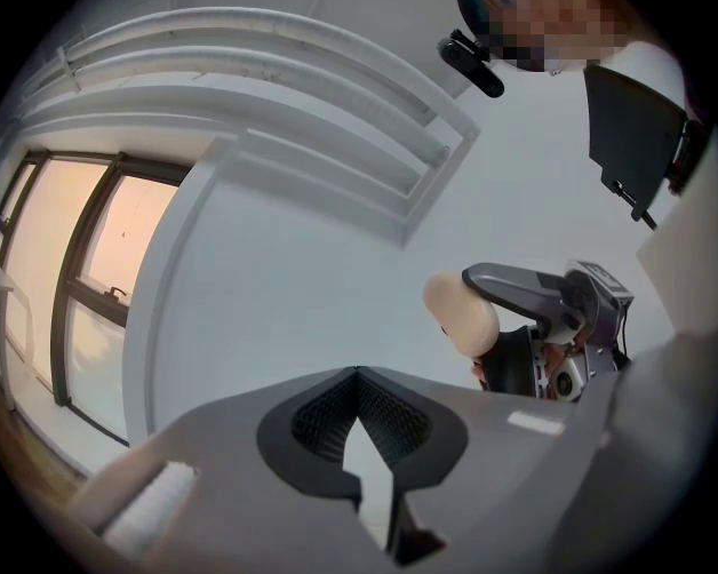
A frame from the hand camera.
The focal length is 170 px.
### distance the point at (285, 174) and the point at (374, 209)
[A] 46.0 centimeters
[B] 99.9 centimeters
A

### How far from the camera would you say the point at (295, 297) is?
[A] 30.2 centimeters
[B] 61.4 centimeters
B

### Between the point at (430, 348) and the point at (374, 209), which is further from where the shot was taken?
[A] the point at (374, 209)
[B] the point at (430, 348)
A

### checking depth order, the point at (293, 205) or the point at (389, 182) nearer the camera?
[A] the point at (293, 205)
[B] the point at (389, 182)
A

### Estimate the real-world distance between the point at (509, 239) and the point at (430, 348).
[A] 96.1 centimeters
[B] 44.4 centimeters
B

